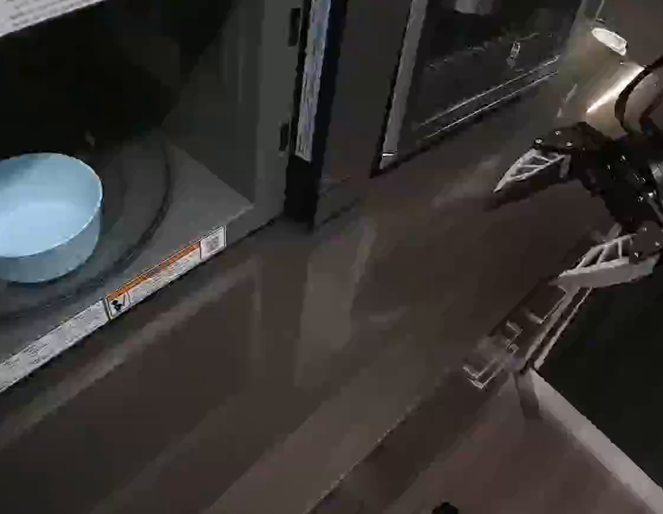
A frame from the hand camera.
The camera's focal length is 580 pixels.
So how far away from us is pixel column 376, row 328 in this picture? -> Approx. 54.7 cm
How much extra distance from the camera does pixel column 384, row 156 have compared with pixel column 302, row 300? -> Approx. 9.2 cm
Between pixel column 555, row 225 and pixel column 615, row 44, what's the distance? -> Approx. 65.4 cm
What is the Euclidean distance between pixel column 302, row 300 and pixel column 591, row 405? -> Approx. 116.0 cm
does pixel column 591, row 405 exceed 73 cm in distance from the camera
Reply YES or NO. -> YES
